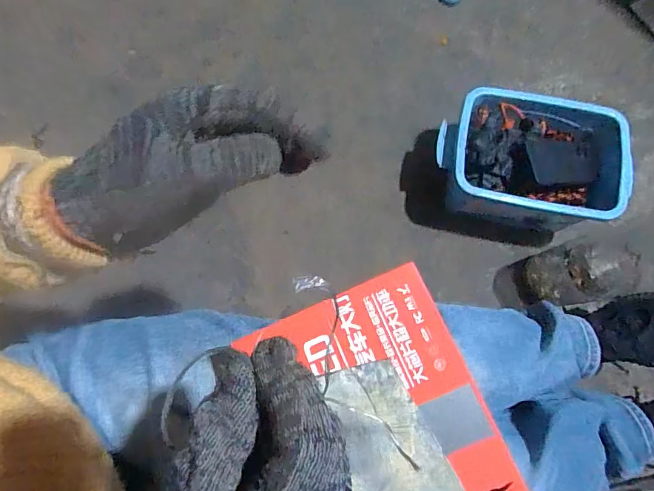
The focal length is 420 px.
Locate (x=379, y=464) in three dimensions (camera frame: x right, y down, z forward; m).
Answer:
(0.034, 0.142, 0.275)

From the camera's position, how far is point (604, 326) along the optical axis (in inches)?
23.49

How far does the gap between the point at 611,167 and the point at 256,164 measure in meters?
0.674

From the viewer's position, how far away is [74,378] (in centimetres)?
37.7

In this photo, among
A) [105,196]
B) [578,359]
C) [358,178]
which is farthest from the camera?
[358,178]

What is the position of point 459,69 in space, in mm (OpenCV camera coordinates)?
(275, -367, 884)

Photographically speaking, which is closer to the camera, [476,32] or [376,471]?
[376,471]

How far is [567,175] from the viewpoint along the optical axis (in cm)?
67.8

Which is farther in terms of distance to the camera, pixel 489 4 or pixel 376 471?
pixel 489 4

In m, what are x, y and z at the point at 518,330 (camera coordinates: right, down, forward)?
(0.225, 0.100, 0.499)

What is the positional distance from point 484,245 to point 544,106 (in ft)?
0.816

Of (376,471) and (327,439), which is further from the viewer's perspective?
(376,471)

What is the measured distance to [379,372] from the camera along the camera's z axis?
294 millimetres

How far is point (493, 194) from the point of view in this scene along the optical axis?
0.652m

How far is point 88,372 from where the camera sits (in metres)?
0.382

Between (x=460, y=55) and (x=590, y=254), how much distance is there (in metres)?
0.475

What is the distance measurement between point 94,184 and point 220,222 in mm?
612

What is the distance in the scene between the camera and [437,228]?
795mm

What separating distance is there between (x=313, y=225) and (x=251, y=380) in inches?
26.29

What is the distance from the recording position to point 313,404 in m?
0.161

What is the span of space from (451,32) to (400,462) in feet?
2.946

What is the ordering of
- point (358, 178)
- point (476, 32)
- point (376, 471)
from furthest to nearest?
point (476, 32) → point (358, 178) → point (376, 471)

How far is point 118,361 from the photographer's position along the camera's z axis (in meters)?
0.389
